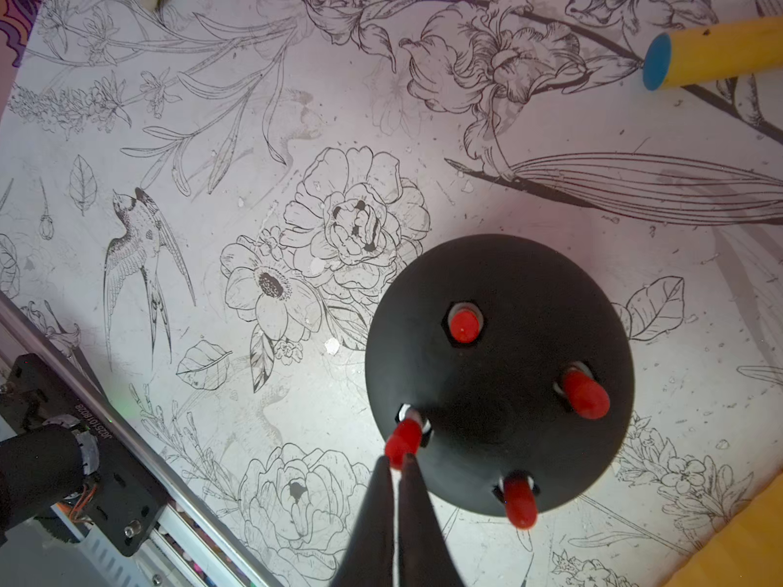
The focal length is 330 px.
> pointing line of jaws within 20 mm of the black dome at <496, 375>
No
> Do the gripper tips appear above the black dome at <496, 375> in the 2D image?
No
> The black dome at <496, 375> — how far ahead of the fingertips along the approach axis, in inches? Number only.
0.9
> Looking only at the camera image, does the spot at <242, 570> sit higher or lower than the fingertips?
Lower
